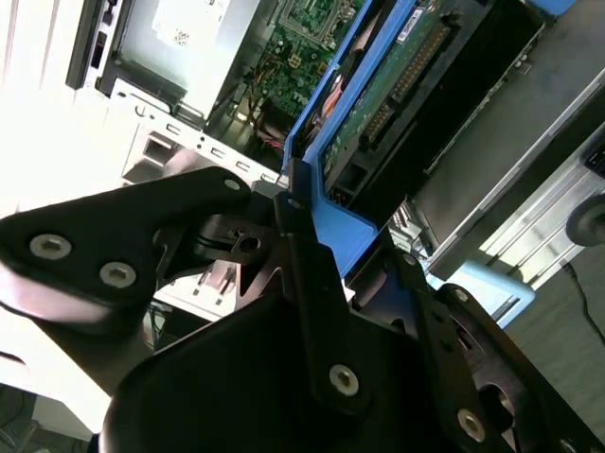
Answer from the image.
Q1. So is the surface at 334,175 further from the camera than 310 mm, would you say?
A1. No.

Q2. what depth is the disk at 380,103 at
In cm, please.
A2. Approx. 12.7 cm.

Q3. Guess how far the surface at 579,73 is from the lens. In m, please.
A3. Approx. 0.294 m.

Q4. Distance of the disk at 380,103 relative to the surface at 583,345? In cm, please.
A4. Approx. 224.6 cm.

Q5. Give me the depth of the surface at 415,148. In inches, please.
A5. Approx. 5.0 in.

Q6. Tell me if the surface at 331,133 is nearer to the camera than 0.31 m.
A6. Yes.

